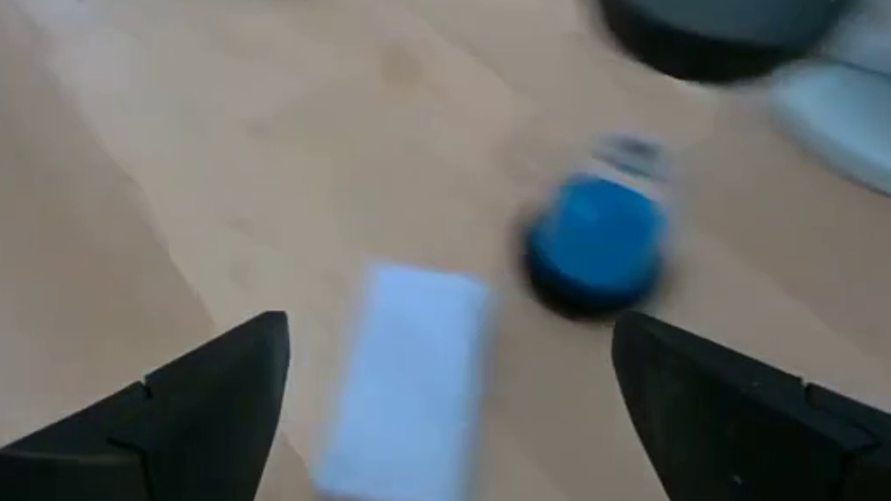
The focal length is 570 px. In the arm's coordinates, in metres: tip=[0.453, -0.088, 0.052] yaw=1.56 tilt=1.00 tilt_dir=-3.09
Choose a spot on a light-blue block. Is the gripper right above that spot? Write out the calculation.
Light-blue block: at (394, 466)
Where the gripper would land: (453, 401)
Error right in the picture ≈ -0.014 m
Error up in the picture ≈ -0.015 m
Picture right, in the arm's axes = (cos(yaw), sin(yaw)) = (cos(1.56), sin(1.56)) = (0.011, 1.000)
Picture up, in the arm's axes = (-sin(yaw), cos(yaw)) = (-1.000, 0.011)
Move = error right × picture right + error up × picture up = -0.014 × (0.011, 1.000) + (-0.015) × (-1.000, 0.011) = (0.015, -0.014) m
Goal = tip + move = (0.453, -0.088) + (0.015, -0.014) = (0.468, -0.102) m
Distance to move = √(0.015² + (-0.014)²) = 0.021 m
Lined up (within 0.02 m)? 0.021 ≥ 0.02, so no
